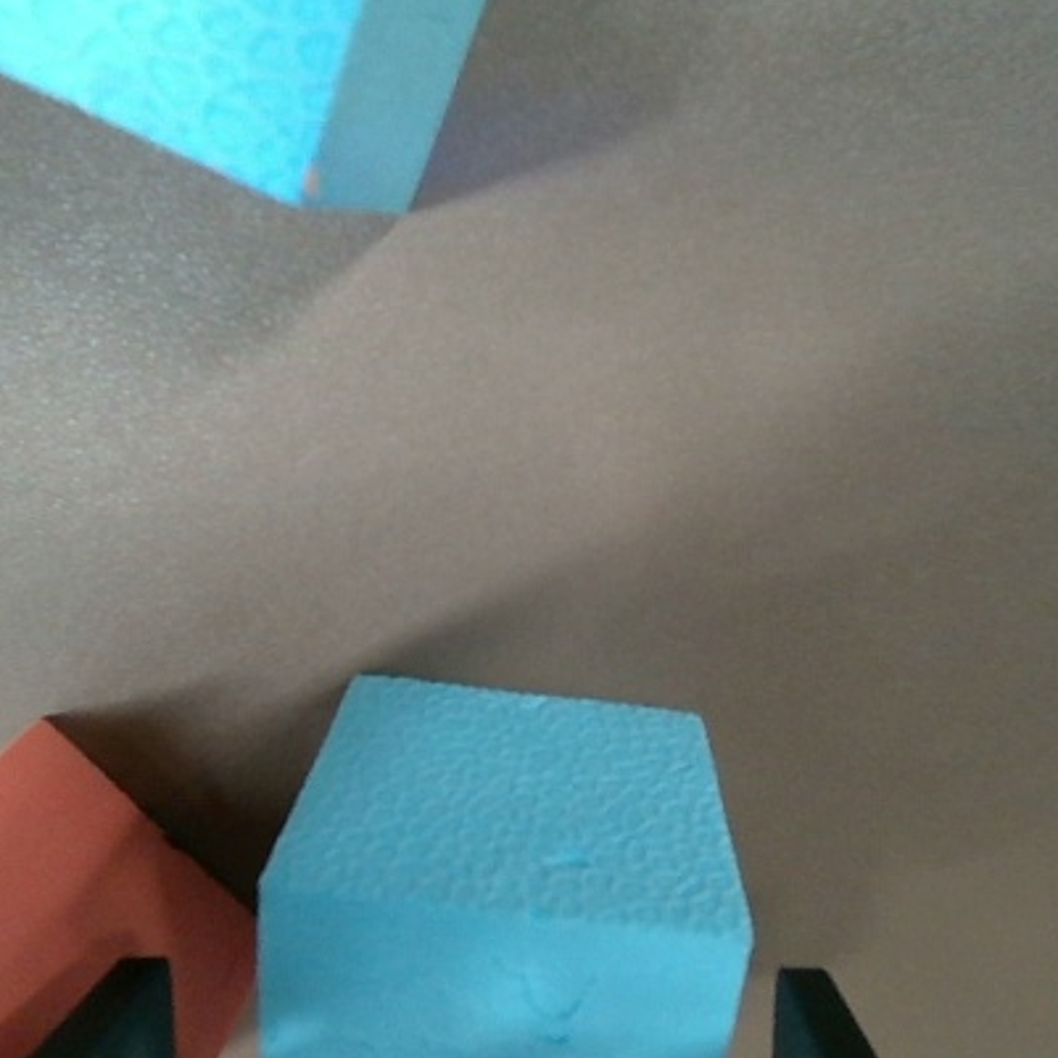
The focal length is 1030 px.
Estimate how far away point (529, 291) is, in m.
0.148
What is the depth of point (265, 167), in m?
0.086
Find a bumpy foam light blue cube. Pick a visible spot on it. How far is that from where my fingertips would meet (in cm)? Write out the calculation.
Where the fingertips would meet: pixel (474, 1020), depth ≈ 16.4 cm
Bumpy foam light blue cube: pixel (510, 932), depth ≈ 11.9 cm
Forward = object depth - fingertip depth = 11.9 - 16.4 = -4.5 cm
Right of the fingertips ≈ 0.7 cm
Down from the fingertips ≈ -2.7 cm
Straight-line distance = √(forward² + right² + down²) = √((-4.5)² + 0.7² + (-2.7)²) = 5.3 cm
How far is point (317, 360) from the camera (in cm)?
15.3
